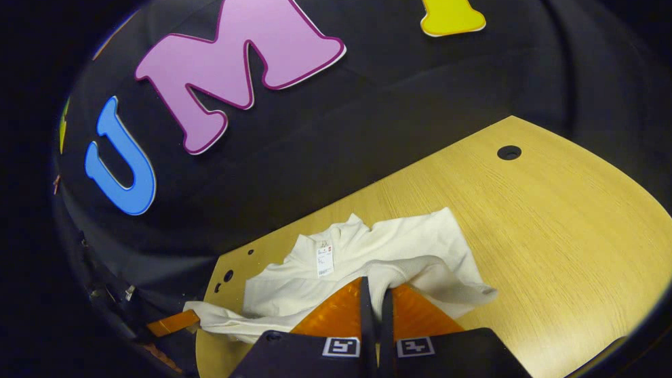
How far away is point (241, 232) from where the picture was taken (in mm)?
601

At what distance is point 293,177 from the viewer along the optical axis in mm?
480

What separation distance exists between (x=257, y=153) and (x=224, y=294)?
489 millimetres

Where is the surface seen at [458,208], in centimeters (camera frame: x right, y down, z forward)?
(21.0, 4.1, 33.3)

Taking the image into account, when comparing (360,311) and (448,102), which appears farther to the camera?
(448,102)

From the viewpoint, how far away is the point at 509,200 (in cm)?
27.2

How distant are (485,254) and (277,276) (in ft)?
1.388

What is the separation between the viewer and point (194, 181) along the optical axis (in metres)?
0.415

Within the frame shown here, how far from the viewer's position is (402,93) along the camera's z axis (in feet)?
1.208

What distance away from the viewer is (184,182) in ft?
1.336

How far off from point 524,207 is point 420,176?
0.826 feet

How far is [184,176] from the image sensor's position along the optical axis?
1.299 feet

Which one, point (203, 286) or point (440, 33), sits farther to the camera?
point (203, 286)

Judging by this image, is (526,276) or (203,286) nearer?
(526,276)

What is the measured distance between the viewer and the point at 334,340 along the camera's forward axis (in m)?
0.067

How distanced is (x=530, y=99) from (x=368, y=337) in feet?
2.337

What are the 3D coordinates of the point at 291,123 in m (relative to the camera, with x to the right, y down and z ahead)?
(-0.084, -0.135, 0.378)

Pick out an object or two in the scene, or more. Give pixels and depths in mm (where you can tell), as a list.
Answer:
- tabletop (556, 240)
- garment (393, 254): 328 mm
